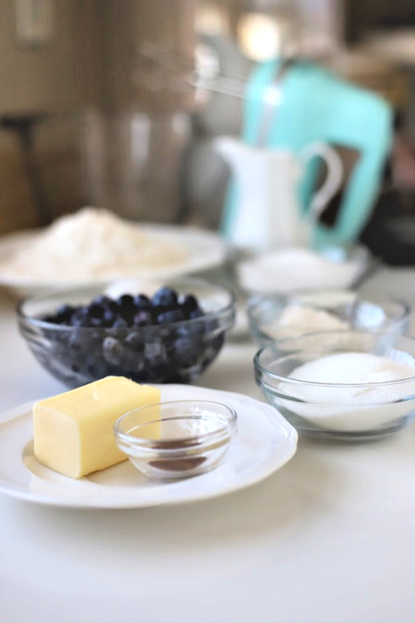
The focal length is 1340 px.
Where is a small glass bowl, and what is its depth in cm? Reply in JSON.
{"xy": [329, 304], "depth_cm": 107.5}
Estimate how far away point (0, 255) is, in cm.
128.2
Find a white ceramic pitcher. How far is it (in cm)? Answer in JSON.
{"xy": [274, 193], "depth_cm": 129.7}
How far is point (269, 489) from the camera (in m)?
0.82
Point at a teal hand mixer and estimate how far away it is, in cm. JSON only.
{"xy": [315, 122], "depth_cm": 141.0}
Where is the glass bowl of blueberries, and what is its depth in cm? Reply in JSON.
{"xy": [129, 331], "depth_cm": 92.8}
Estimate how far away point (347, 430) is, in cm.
86.2
